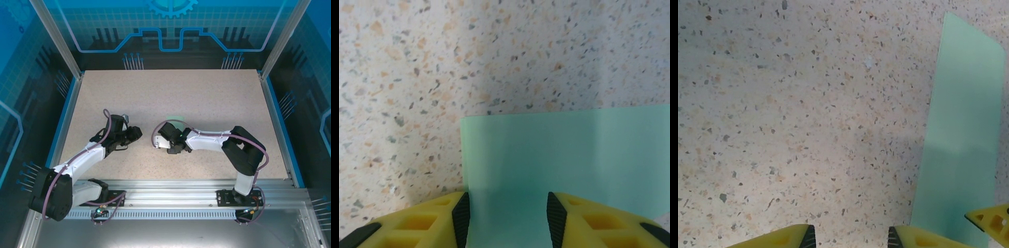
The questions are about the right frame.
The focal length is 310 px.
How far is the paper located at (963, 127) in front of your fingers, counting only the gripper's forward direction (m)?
~0.170 metres.
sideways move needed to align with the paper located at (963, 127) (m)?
Right 0.095 metres.
